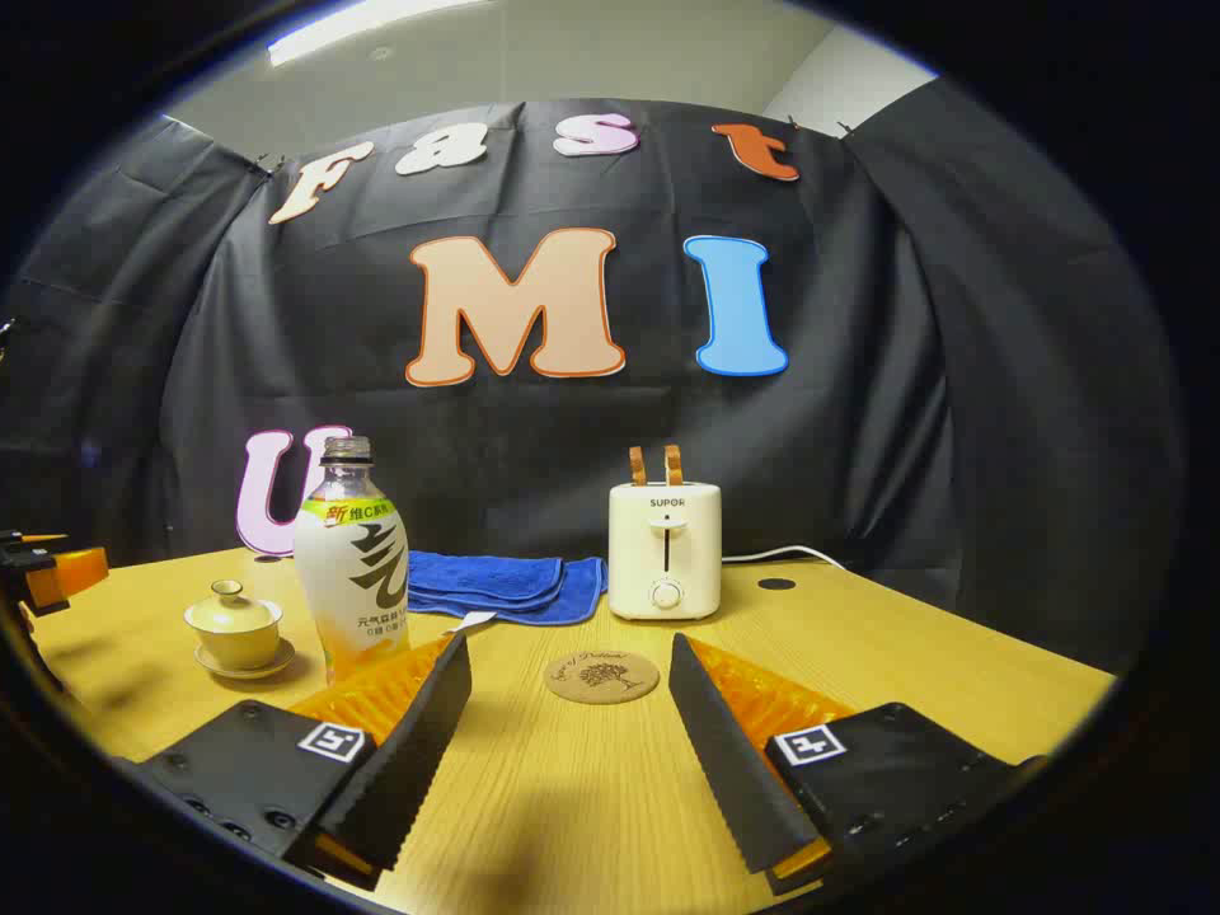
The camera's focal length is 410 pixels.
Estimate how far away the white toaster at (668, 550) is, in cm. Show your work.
Real size ≈ 12.9 cm
Edges: (609, 550), (719, 550)
Size in pixels = 719 − 609 = 110 px
Depth = focal length × real size / size in pixels = 410 × 12.9 / 110 = 48.1 cm
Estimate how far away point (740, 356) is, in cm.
66.4
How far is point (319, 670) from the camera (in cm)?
27.6
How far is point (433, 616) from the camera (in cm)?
46.4
